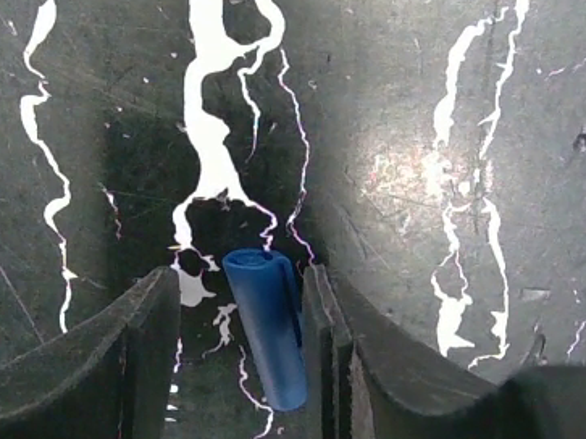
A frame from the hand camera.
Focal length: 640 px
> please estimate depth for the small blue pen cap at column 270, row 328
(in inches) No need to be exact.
6
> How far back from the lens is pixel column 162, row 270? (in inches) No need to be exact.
5
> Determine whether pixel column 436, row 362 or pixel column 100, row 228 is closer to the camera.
pixel column 436, row 362
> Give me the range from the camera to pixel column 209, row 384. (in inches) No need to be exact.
6
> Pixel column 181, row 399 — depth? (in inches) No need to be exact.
6
